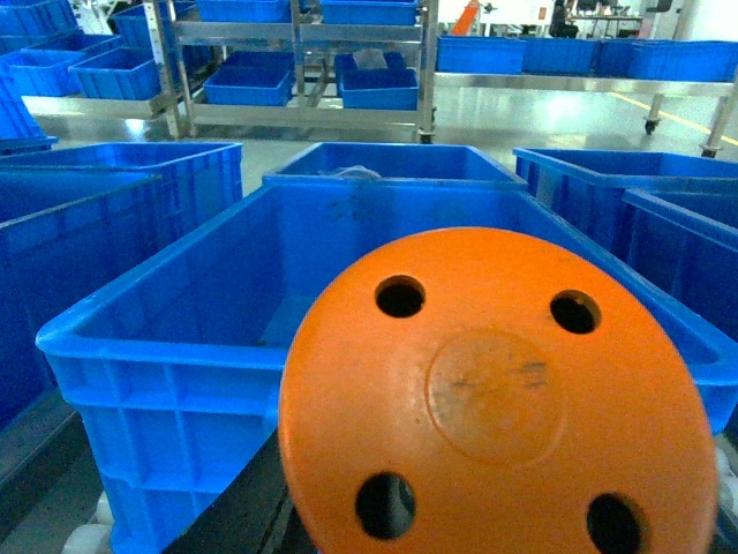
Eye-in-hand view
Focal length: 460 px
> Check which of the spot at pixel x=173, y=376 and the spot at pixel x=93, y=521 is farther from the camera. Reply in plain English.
When the spot at pixel x=173, y=376 and the spot at pixel x=93, y=521 are compared by camera distance, the farther is the spot at pixel x=93, y=521.
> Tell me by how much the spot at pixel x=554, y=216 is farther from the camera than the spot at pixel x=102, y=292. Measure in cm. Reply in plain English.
How much farther the spot at pixel x=554, y=216 is than the spot at pixel x=102, y=292 from the camera: 20.5 cm.
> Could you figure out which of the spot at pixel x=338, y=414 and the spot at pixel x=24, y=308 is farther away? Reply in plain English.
Comparing the spot at pixel x=24, y=308 and the spot at pixel x=338, y=414, the more distant object is the spot at pixel x=24, y=308.
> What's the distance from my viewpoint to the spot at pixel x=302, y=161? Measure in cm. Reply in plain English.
The distance from the camera to the spot at pixel x=302, y=161 comes out to 79.4 cm.
